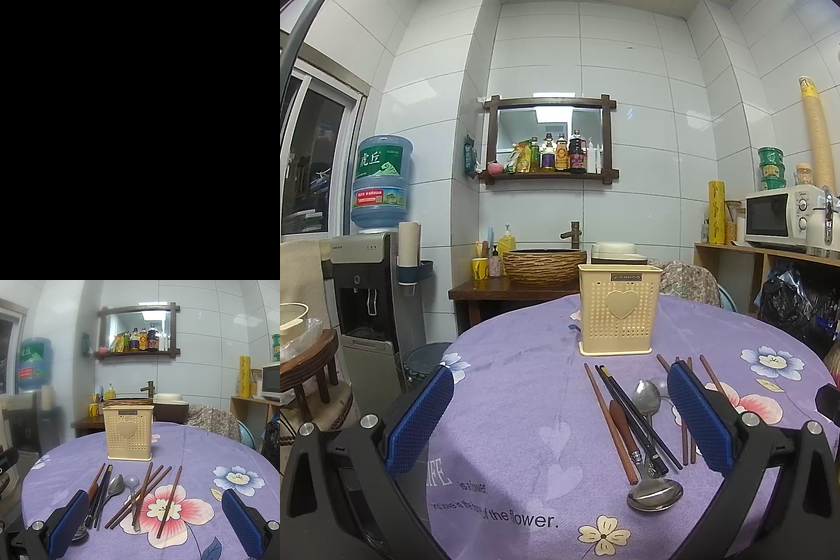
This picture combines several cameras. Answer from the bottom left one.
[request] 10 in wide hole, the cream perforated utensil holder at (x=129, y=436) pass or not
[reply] yes
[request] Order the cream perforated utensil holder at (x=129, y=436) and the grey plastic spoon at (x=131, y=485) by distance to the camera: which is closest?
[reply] grey plastic spoon
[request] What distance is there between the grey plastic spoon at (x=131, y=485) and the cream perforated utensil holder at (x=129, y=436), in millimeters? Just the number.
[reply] 157
